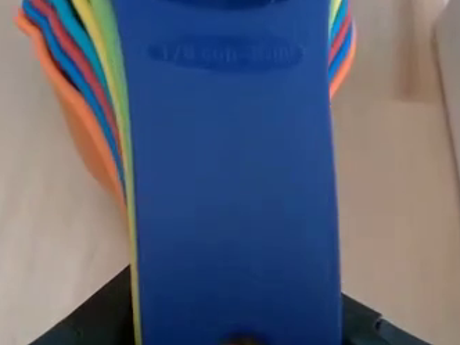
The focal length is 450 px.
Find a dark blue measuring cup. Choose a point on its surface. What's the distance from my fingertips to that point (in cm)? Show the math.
Where the fingertips would meet: pixel (214, 279), depth ≈ 10.9 cm
Dark blue measuring cup: pixel (220, 10), depth ≈ 7.5 cm
Ahead = object depth - fingertip depth = 7.5 - 10.9 = -3.4 cm
Right of the fingertips ≈ -0.2 cm
Down from the fingertips ≈ -5.1 cm
Distance = sqrt(ahead^2 + right^2 + down^2) = sqrt((-3.4)^2 + (-0.2)^2 + (-5.1)^2) = 6.1 cm
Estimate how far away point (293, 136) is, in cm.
7.4
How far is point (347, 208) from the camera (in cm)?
17.4
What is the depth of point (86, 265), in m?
0.171
